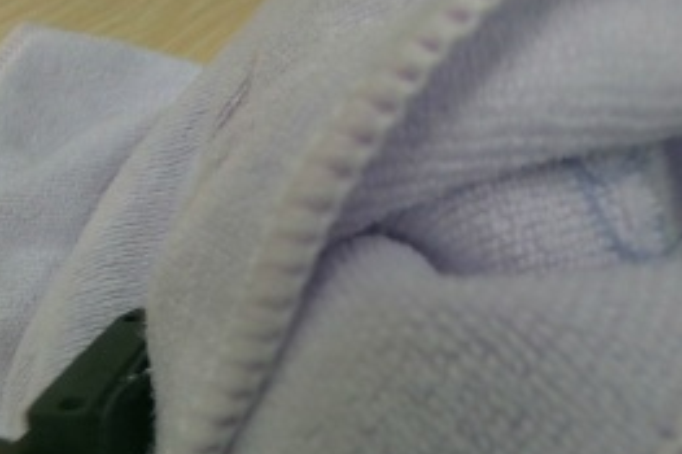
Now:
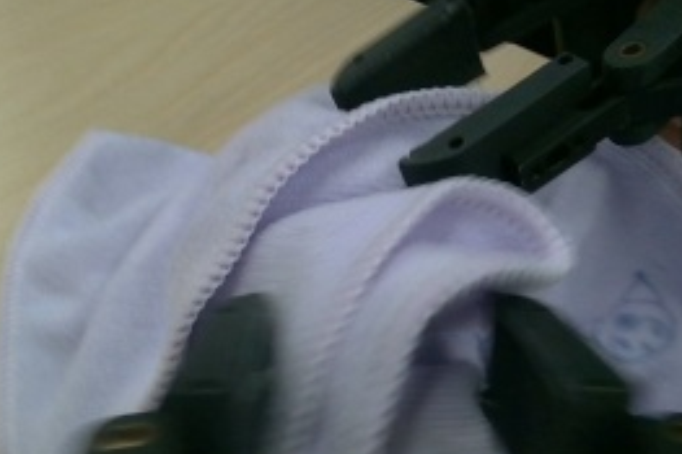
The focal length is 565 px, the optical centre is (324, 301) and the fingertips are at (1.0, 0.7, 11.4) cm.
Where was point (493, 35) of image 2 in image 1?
out of view
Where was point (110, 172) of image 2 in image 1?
[48, 89]
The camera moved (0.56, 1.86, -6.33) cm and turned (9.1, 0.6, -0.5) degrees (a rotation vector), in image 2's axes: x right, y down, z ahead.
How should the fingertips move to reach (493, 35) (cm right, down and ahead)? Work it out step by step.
In image 1: out of view, so can't triangulate
Estimated depth ≈ 15.2 cm
Right of the camera = (x - centre x) * depth / focal length = (493 - 324) * 15.2 / 565 = 4.5 cm
Down from the camera = (y - centre y) * depth / focal length = (35 - 301) * 15.2 / 565 = -7.2 cm
From the fingertips = (right, down, depth) - fingertips = (4.5, -7.2, 15.2) - (1.0, 0.7, 11.4) = (3.5, -7.9, 3.8) cm
Is that point where the fingertips would close? no
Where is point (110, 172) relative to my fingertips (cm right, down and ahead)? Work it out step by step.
In image 1: (48, 89)
Lens distortion: small
Without the rotation = (48, 89) rotated by (-9.1, -0.6, 0.5) degrees = (55, 183)
Shift in x = 55 - 110 = -55 px
Pixels from centre = 55 - 324 = -269 px
Depth = (focal length * move right - pixels from centre * move ahead) / shift = (565 * 0.56 - (-269) * (-6.33)) / (-55) = (316.4 - 1702.77) / (-55) = -1386.37 / (-55) = 25.2 cm
Right of the camera = (x - centre x) * depth / focal length = (110 - 324) * 25.2 / 565 = -9.5 cm
Down from the camera = (y - centre y) * depth / focal length = (172 - 301) * 25.2 / 565 = -5.8 cm
From the fingertips = (right, down, depth) - fingertips = (-9.5, -5.8, 25.2) - (1.0, 0.7, 11.4) = (-10.5, -6.5, 13.8) cm
Is that point where the fingertips would close? no
